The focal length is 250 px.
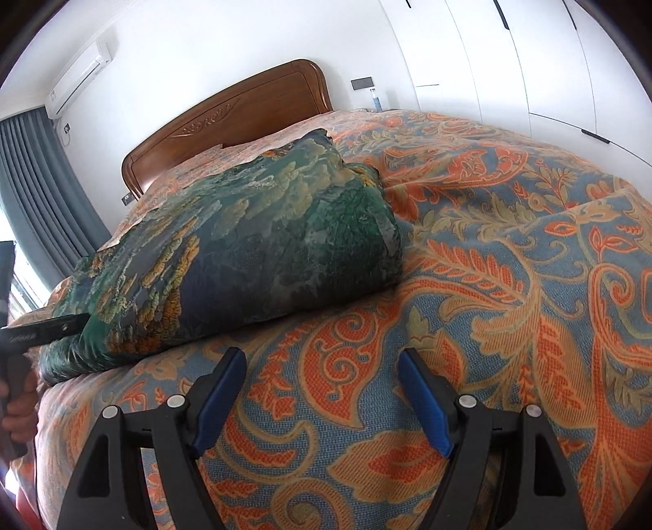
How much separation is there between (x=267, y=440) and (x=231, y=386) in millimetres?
28

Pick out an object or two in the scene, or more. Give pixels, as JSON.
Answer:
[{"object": "bedspread", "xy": [509, 285]}]

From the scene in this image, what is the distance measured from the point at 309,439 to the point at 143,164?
2223 mm

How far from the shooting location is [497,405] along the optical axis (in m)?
0.074

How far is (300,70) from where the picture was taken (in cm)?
136.1

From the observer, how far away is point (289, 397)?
104 mm

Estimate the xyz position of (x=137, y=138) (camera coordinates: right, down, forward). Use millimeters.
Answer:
(-1553, -1199, 1418)

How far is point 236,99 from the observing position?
1.393 meters

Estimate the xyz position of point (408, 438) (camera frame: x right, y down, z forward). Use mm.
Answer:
(33, 60, 78)

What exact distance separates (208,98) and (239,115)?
316mm

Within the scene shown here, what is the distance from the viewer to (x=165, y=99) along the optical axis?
1.308 meters

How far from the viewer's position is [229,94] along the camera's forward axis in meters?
1.367

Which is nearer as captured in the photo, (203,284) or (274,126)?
(203,284)

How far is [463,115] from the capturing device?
1.182 metres

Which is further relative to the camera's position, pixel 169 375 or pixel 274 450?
pixel 169 375

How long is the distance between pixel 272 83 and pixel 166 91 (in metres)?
0.884

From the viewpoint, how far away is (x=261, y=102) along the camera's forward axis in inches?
56.77

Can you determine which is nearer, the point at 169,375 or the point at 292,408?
the point at 292,408
